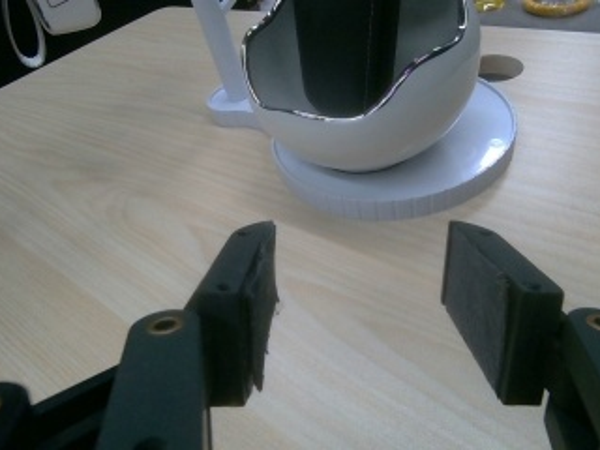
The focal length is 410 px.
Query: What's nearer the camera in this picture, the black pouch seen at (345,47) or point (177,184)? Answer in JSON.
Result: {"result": "black pouch seen at (345,47)"}
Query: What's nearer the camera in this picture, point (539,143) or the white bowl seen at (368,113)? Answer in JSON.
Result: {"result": "white bowl seen at (368,113)"}
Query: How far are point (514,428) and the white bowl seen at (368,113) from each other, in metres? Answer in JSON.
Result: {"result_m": 0.146}
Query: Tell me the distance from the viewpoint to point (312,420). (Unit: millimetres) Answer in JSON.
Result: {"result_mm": 171}
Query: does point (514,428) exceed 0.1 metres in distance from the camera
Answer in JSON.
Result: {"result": true}
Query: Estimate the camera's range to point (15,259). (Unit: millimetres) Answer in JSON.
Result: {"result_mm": 291}
